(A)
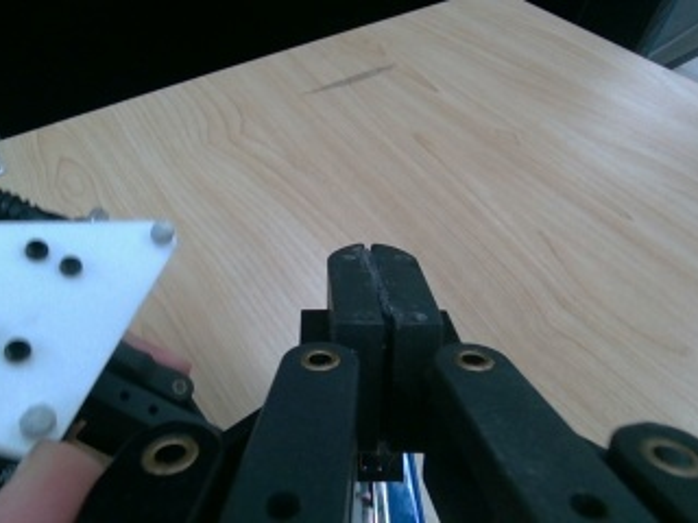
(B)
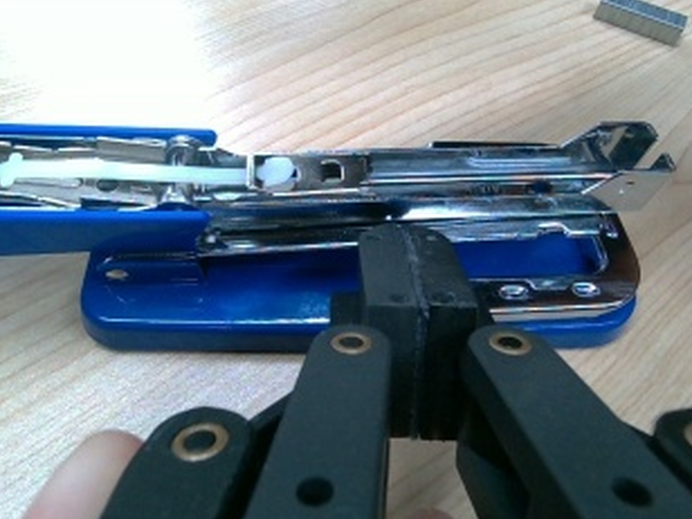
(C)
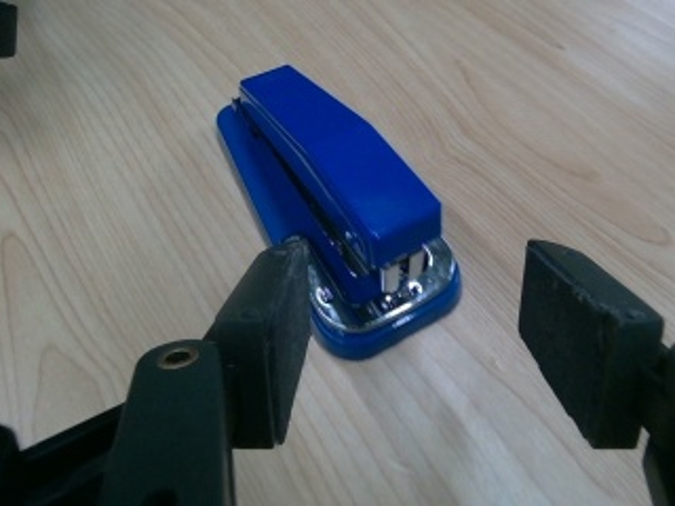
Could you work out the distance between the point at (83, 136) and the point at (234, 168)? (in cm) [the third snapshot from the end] Straight line: 12.2 cm.
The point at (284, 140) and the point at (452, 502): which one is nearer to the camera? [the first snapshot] The point at (452, 502) sits closer.
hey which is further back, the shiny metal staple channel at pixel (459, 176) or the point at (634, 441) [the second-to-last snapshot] Probably the shiny metal staple channel at pixel (459, 176).
